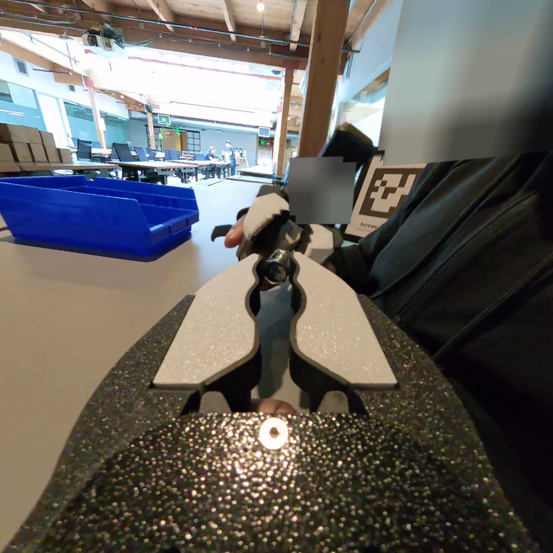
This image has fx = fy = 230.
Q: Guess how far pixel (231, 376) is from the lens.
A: Approx. 6.6 centimeters.
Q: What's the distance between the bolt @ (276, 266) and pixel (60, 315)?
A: Approx. 28.1 centimeters.
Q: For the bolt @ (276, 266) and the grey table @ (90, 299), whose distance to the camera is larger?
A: The grey table.
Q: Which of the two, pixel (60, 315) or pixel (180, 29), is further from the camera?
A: Pixel (180, 29).
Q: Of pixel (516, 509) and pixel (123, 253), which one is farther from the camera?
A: Pixel (123, 253).
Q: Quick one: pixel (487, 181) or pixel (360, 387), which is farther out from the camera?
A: Pixel (487, 181).
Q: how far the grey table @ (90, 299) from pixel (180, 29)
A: Approx. 679.3 centimeters.
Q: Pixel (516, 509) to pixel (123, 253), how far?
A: Approx. 53.9 centimeters.
